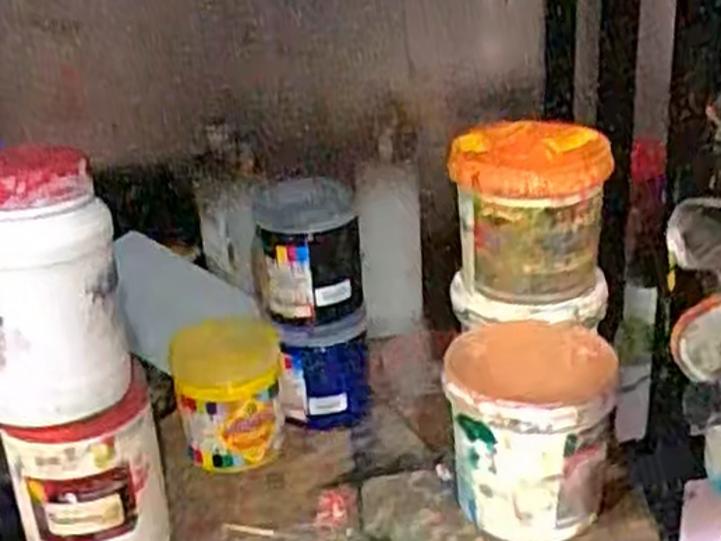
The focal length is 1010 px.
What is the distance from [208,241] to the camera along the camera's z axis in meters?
1.049

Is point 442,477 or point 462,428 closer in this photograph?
point 462,428

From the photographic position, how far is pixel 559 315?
82.3 centimetres

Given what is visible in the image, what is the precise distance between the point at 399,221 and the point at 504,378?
0.260 meters

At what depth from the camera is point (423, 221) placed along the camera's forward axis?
3.309 feet

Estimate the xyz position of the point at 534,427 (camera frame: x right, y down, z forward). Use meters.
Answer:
(0.122, 0.110, 0.708)

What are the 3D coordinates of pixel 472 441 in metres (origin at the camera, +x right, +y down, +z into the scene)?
(0.082, 0.126, 0.743)

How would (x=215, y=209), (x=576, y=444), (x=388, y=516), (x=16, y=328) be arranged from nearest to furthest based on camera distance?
(x=16, y=328) < (x=576, y=444) < (x=388, y=516) < (x=215, y=209)

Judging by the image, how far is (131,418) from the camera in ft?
2.311

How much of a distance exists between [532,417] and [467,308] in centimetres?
16.7

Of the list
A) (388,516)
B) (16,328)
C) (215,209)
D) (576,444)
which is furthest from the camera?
(215,209)

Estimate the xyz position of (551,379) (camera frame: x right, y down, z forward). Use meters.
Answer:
(0.153, 0.087, 0.807)

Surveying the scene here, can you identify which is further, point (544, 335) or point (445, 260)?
point (445, 260)

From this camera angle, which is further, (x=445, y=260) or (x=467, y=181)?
(x=445, y=260)

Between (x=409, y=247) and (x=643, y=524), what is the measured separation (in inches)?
15.28

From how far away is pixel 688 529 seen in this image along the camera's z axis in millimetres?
966

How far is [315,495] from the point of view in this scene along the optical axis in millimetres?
835

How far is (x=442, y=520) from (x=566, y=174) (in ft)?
0.931

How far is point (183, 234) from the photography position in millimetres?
1073

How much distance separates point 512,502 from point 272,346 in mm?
268

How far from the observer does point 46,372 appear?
67.0 cm

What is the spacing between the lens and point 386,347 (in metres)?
1.035

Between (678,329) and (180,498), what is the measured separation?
0.450m
